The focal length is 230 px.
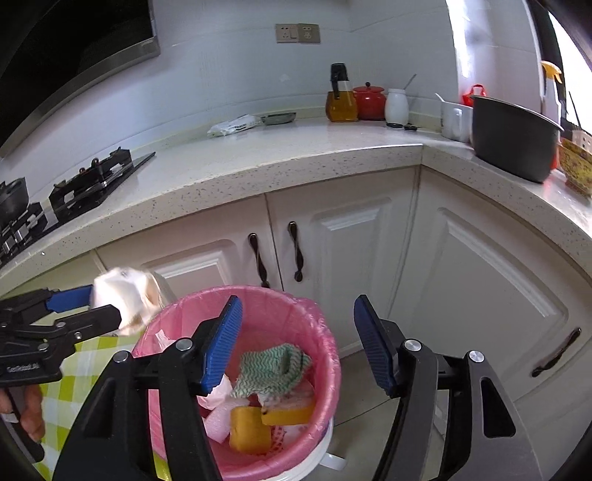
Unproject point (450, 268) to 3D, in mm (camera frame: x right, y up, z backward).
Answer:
(299, -46, -374)

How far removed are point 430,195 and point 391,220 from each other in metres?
0.096

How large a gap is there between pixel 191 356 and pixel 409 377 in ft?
0.256

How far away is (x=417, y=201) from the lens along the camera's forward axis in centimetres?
42.3

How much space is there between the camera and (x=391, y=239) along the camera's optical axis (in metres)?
0.467

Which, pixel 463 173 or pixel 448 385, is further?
pixel 463 173

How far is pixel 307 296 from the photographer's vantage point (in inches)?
18.34

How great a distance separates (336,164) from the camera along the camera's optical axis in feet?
0.974

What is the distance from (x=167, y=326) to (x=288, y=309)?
16.3 cm

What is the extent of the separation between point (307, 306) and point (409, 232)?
34.1cm

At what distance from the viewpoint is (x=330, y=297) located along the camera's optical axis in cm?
49.7

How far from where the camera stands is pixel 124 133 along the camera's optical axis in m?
0.578

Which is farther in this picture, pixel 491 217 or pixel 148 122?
pixel 148 122

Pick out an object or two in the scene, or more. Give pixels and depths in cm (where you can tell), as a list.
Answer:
- dark pot (514, 136)
- green wavy-patterned cloth (272, 368): 29.2 cm
- bin (326, 355): 19.7 cm
- stove (92, 177)
- speckled counter (296, 155): 28.1 cm

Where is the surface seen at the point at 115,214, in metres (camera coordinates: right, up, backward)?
(-0.232, 0.038, -0.222)

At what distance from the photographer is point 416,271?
0.485 m

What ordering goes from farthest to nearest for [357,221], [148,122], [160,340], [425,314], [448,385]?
[148,122] > [425,314] > [357,221] > [160,340] > [448,385]

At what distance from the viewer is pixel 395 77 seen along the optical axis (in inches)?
21.43
